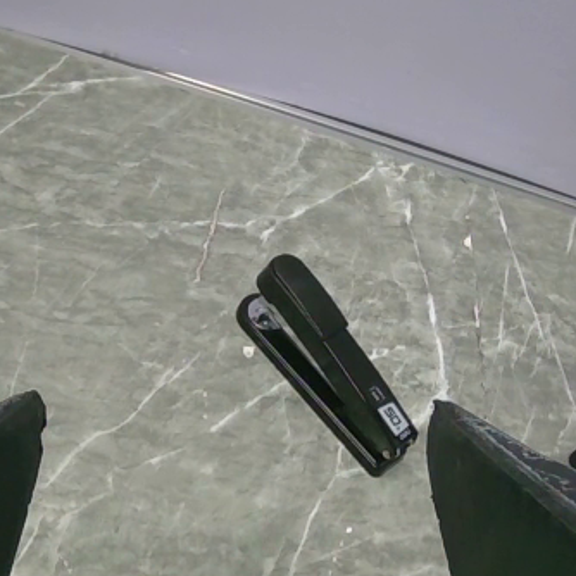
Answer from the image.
Longest side of the black stapler — how long in mm? A rough figure will do. Spell it out.
One hundred forty-five millimetres.
